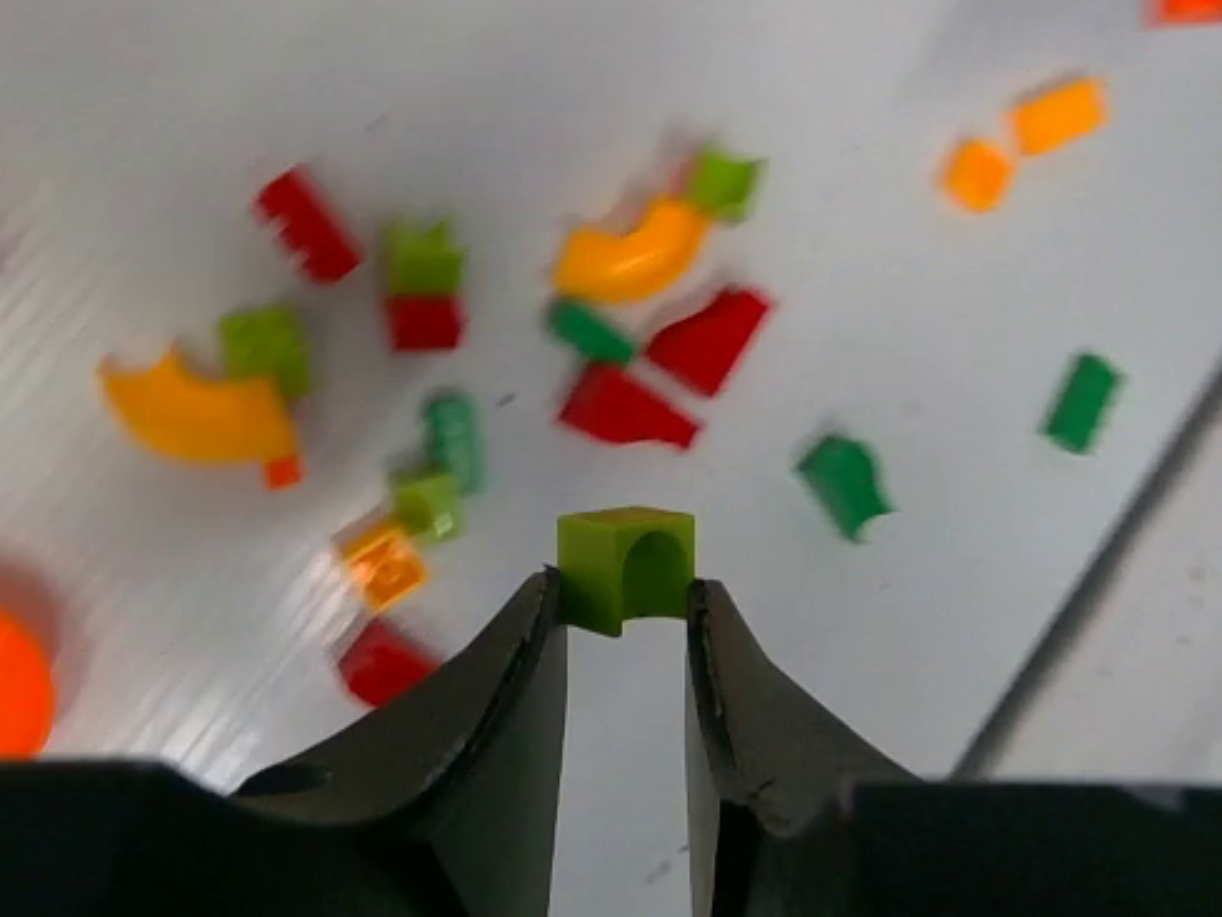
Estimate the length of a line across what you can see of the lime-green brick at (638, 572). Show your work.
True span ≈ 1.9 cm
Edges: (561, 572), (693, 572)
Span in pixels = 693 - 561 = 132 px
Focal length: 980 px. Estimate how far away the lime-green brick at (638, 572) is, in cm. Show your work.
Depth = focal length * true span / span in pixels = 980 * 1.9 / 132 = 14.1 cm
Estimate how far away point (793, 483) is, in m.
0.296
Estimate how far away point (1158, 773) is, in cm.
40.7
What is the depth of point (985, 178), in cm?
29.9
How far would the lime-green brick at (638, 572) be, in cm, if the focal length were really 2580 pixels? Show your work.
Depth = focal length * true span / span in pixels = 2580 * 1.9 / 132 = 37.1 cm
